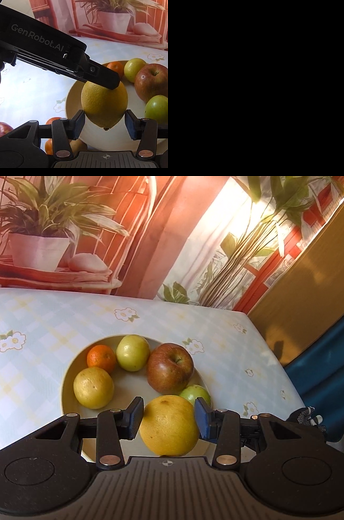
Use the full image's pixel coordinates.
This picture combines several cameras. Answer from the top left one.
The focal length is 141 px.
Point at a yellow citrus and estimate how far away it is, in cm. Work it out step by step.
Location: (104, 103)
Opposite edges: (81, 106), (127, 106)
Size in the image = 127 − 81 = 46 px
Physical size ≈ 4.5 cm
Depth = focal length × physical size / size in the image = 141 × 4.5 / 46 = 13.8 cm
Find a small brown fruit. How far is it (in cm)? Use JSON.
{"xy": [78, 145], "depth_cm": 17.3}
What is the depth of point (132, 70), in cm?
25.4
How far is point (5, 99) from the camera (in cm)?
29.6
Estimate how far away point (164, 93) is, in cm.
20.1
